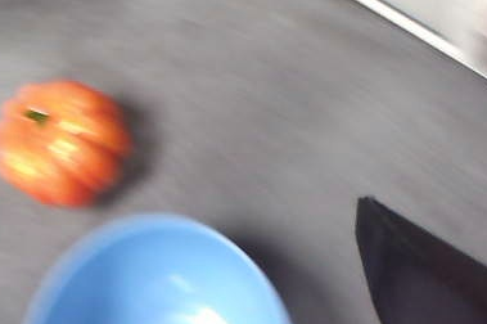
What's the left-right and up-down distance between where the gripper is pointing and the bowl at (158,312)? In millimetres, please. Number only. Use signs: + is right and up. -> -10, -177
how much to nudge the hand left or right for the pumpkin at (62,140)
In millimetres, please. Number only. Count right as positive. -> -71
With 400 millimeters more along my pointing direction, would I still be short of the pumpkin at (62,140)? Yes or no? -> no
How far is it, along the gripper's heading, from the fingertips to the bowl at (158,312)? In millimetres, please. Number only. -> 162
